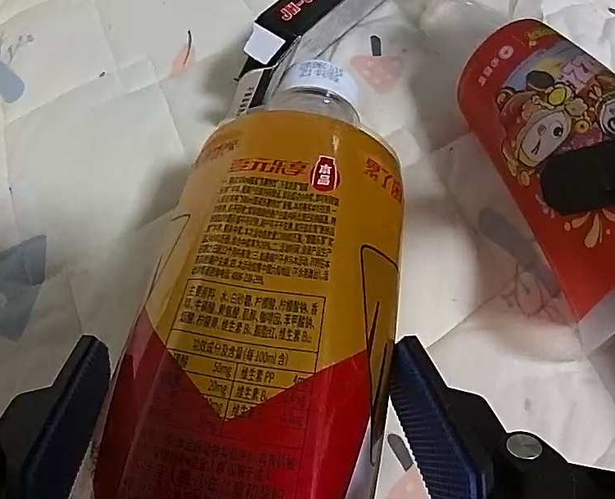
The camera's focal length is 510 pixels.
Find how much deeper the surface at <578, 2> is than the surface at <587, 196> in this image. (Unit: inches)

approximately 5.8 in

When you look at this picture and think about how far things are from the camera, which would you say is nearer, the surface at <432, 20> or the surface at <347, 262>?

the surface at <347, 262>

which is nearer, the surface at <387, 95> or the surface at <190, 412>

the surface at <190, 412>

